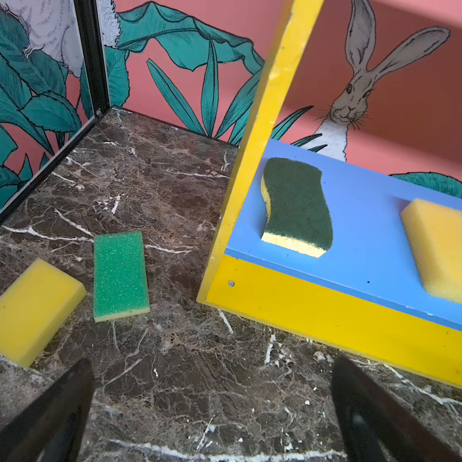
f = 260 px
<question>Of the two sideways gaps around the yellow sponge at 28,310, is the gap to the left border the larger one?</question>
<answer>no</answer>
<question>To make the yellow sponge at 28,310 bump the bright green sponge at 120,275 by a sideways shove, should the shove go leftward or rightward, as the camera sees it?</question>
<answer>rightward</answer>
